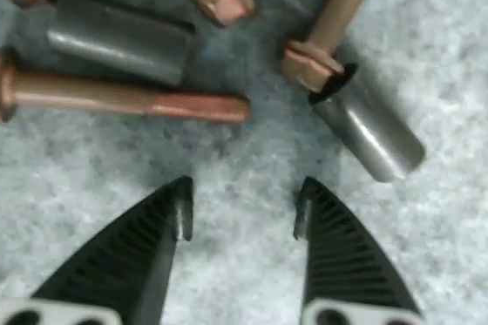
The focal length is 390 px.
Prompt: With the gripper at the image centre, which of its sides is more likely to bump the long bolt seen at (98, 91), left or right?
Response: Left

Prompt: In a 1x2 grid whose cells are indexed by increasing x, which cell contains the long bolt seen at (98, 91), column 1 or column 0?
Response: Column 0

